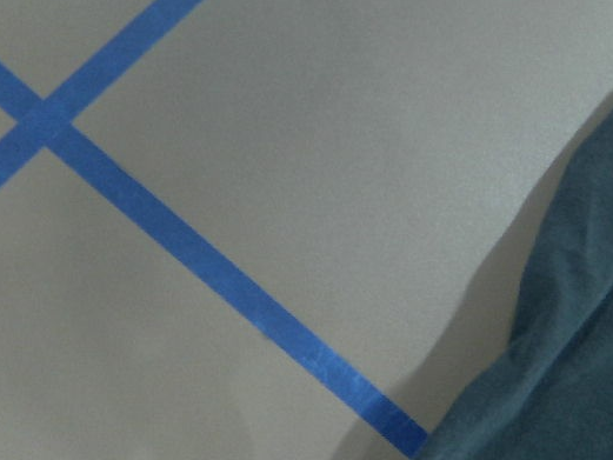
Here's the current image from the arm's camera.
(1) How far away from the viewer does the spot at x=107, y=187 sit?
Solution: That's 16.8 cm.
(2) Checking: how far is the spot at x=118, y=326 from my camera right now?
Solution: Approximately 16.3 cm.
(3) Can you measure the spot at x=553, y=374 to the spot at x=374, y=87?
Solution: Around 11.2 cm.
